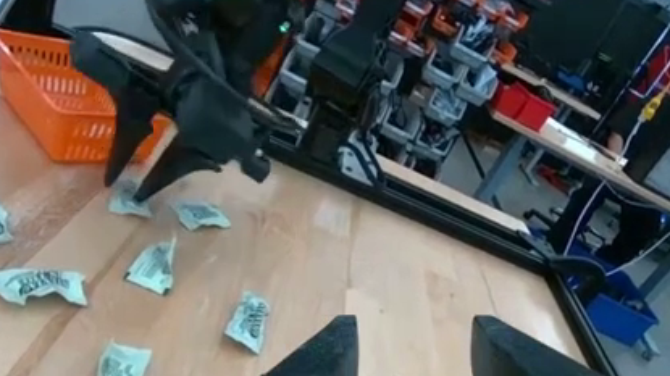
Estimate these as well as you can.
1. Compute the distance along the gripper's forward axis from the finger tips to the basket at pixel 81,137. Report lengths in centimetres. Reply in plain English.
The gripper's remaining advance to be level with the basket at pixel 81,137 is 35.6 cm.
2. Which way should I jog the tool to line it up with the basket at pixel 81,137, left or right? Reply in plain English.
With respect to the fingers, the basket at pixel 81,137 is located on the left.
